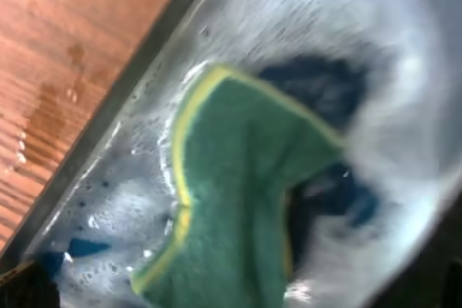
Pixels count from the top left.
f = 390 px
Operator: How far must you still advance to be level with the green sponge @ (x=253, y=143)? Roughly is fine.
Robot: ~3 inches
